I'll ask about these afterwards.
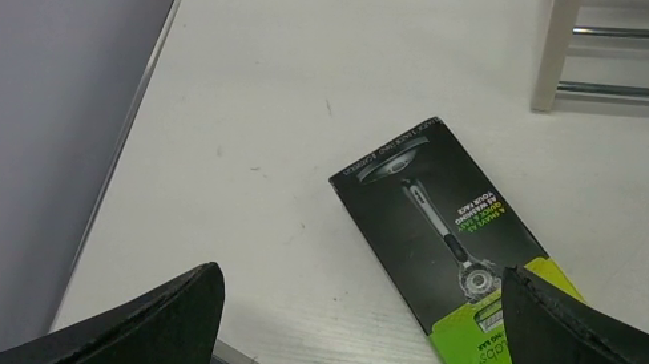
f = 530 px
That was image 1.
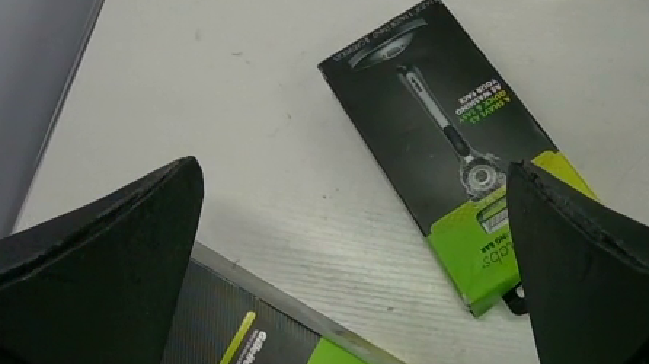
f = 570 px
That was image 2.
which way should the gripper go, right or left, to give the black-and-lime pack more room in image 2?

left

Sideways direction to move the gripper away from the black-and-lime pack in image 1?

left

